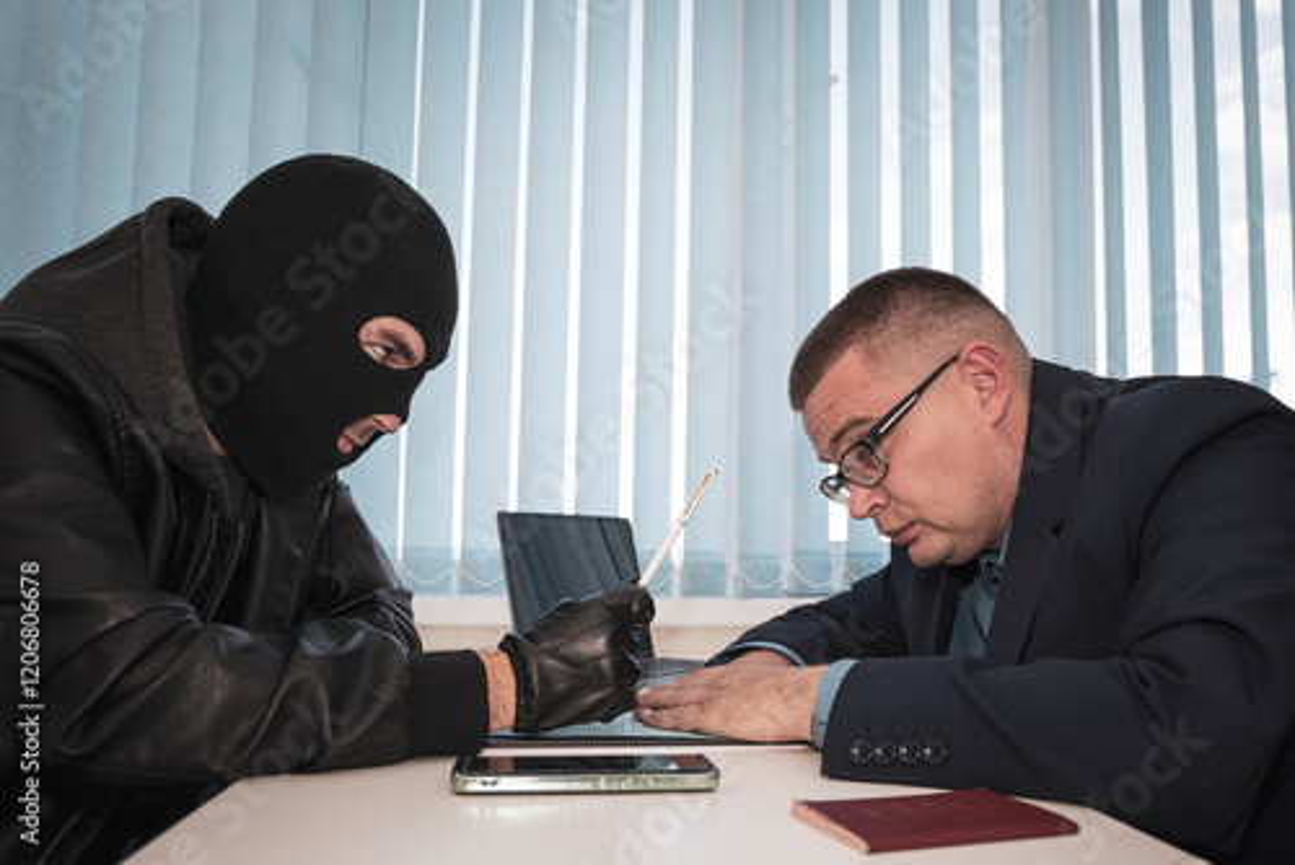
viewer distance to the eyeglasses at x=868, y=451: 940 mm
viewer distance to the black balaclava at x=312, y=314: 882 mm
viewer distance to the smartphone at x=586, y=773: 634 mm
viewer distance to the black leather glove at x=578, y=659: 773 mm
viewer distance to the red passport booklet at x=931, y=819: 584 mm
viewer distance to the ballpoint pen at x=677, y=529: 863 mm
